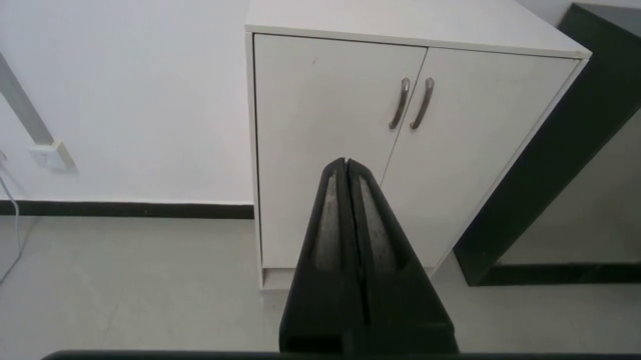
how far the cabinet @ column 331, row 119 from the spot at column 458, row 63
A: 23.5 cm
B: 14.6 cm
A
How far back from the lens is the handles @ column 424, row 101?
A: 38.9 cm
B: 89.1 cm
C: 58.9 cm
C
What's the distance to the cabinet @ column 331, row 119 from the camera position?
A: 15.7 cm
B: 30.7 cm
C: 60.0 cm
D: 117.1 cm
C
What's the distance to the spot at column 129, row 27 from the camera position?
A: 40.7 cm
B: 77.3 cm
B
depth check: the spot at column 458, row 63 vs the spot at column 596, row 48, which is farther
A: the spot at column 596, row 48
B: the spot at column 458, row 63
A
In this picture, how far from the camera is the spot at column 468, row 63?
A: 212.2 cm
B: 86.4 cm
C: 135.4 cm
D: 55.2 cm
D
Find the real distance, not the image one, between the handles @ column 424, row 101 and the spot at column 87, row 285.
A: 529.6 cm
B: 115.3 cm
C: 247.1 cm
B
Depth reading at the spot at column 138, row 155?
A: 209.4 cm
B: 297.0 cm
C: 147.7 cm
D: 104.1 cm
D
